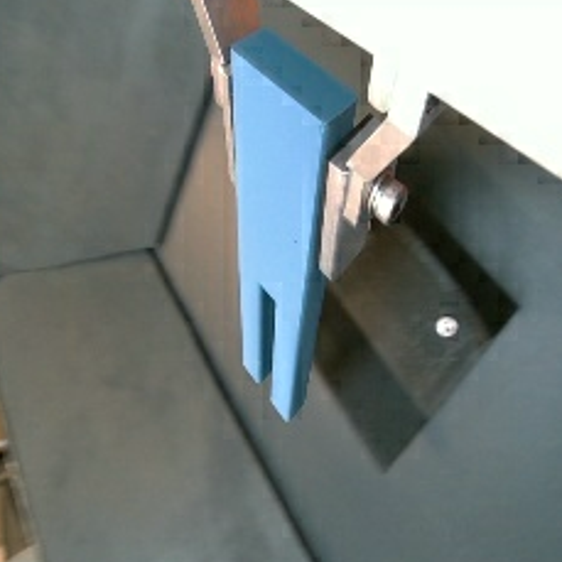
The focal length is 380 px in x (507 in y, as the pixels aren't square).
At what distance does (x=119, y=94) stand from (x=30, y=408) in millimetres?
264

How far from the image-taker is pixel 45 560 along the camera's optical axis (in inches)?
13.69

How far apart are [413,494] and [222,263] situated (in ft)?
0.742

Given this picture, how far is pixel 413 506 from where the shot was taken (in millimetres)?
272

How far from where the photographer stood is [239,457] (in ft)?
1.175

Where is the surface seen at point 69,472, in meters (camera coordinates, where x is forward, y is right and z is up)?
(0.372, -0.209, -0.142)

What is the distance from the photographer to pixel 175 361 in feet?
1.311

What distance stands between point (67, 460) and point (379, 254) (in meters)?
0.337

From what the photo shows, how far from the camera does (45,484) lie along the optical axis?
0.371m

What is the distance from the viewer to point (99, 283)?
1.460 feet

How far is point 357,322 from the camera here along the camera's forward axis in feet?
0.921

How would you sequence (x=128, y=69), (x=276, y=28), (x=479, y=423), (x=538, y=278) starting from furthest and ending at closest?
(x=128, y=69), (x=276, y=28), (x=479, y=423), (x=538, y=278)

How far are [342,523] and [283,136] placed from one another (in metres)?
0.273

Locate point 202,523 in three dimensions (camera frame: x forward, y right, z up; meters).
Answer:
(0.342, -0.071, -0.164)

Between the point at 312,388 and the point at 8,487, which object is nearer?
the point at 312,388

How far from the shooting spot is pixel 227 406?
377 mm

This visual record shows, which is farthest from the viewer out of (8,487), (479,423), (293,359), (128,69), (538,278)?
(8,487)

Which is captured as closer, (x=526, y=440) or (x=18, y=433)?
(x=526, y=440)

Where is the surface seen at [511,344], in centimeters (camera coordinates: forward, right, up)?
(22.5, 13.6, -2.8)

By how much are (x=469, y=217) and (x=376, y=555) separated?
0.661 feet

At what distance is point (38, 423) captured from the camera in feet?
1.290

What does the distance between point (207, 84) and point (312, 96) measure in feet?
0.952

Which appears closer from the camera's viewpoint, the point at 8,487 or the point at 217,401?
the point at 217,401
